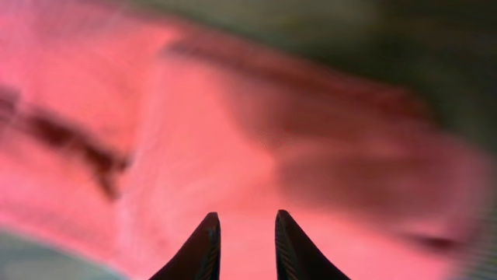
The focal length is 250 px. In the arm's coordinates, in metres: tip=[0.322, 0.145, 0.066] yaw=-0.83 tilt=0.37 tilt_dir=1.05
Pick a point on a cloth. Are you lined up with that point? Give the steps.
Cloth: pixel (251, 133)
Where the gripper would land: (260, 181)
Gap right in the image ≈ -0.006 m
Gap up in the image ≈ 0.033 m
Image right, in the arm's axes = (cos(yaw), sin(yaw)) = (cos(-0.83), sin(-0.83)) = (0.675, -0.738)
Image up, in the arm's axes = (-sin(yaw), cos(yaw)) = (0.738, 0.675)
Move = gap right * image right + gap up * image up = -0.006 * (0.675, -0.738) + 0.033 * (0.738, 0.675) = (0.020, 0.027) m
New position = tip + move = (0.322, 0.145) + (0.020, 0.027) = (0.342, 0.172) m
Distance to move = sqrt(0.020^2 + 0.027^2) = 0.034 m
Lined up (within 0.02 m)? 0.034 >= 0.02, so no
